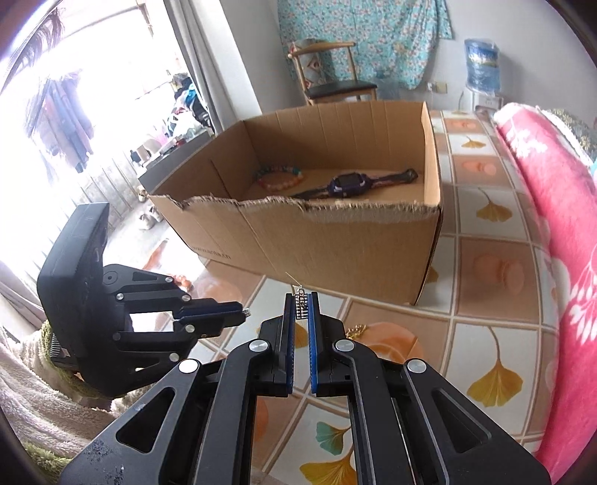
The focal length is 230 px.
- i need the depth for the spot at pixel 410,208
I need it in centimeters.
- ~10.5 centimeters
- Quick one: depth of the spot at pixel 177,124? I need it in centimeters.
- ~125.4 centimeters
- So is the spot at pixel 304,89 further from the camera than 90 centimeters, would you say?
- yes
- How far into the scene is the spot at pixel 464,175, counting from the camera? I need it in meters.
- ~0.263 meters
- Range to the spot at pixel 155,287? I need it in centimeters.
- ~16.7 centimeters
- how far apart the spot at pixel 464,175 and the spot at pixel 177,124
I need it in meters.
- ~1.675 meters
